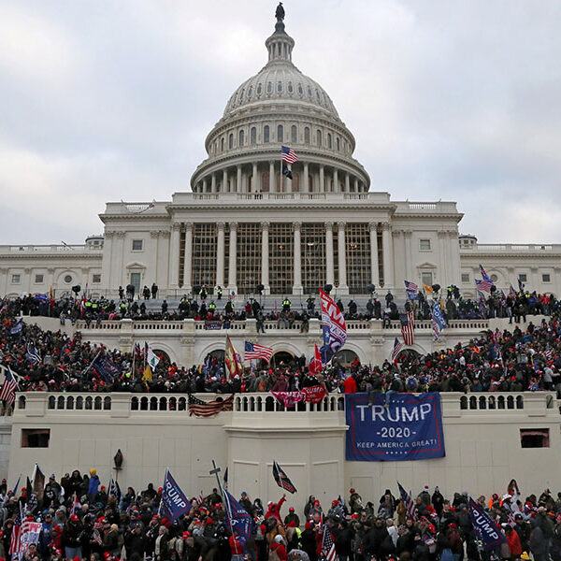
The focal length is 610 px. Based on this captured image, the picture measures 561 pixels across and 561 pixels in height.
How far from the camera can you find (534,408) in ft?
70.7

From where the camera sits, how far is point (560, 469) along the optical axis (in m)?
21.0

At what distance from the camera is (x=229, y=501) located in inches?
542

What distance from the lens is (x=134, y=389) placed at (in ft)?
74.0

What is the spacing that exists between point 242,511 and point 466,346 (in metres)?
27.3

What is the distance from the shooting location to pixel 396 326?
4044cm

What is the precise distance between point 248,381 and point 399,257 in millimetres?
48982

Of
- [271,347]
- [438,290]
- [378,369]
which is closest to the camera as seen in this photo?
[378,369]

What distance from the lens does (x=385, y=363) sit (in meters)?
31.8

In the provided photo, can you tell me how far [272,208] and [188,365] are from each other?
31.5m

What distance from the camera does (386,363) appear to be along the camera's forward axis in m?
31.7

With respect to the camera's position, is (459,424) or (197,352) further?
(197,352)

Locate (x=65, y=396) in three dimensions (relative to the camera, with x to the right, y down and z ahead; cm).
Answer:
(-771, 418, 2192)

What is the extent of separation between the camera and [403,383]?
22.5m

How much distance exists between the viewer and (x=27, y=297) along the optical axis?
41.0 m

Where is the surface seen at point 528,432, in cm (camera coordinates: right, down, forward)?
(871, 533, 2142)

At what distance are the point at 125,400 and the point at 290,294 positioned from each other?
40.5 m

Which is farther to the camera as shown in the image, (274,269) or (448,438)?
(274,269)

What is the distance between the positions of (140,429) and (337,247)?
47.5 m

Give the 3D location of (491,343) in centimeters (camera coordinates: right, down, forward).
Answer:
(1140, 341, 3300)

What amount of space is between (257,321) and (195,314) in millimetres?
4826

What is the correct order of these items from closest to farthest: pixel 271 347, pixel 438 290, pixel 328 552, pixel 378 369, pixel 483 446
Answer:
pixel 328 552 < pixel 483 446 < pixel 378 369 < pixel 271 347 < pixel 438 290

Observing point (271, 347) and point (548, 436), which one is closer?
point (548, 436)
